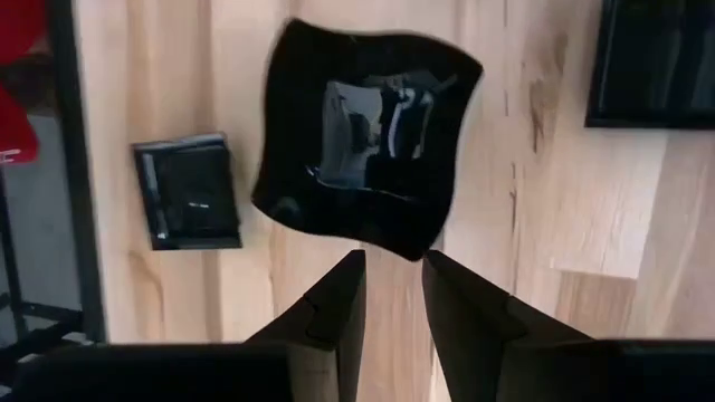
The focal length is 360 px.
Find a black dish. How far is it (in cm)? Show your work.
Position in the image: (369, 93)
Edge pixels: (336, 235), (383, 35)
Size in the image = sqrt((383 - 336)^2 + (235 - 35)^2) = 205 px
Actual size ≈ 8.7 cm
Depth = focal length * actual size / size in the image = 360 * 8.7 / 205 = 15.3 cm
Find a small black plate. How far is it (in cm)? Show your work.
Position in the image: (182, 165)
Edge pixels: (179, 140), (194, 248)
Size in the image = sqrt((194 - 179)^2 + (248 - 140)^2) = 109 px
Actual size ≈ 6.3 cm
Depth = focal length * actual size / size in the image = 360 * 6.3 / 109 = 20.8 cm
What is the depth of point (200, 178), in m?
0.20
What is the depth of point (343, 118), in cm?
15.8
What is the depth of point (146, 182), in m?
0.21
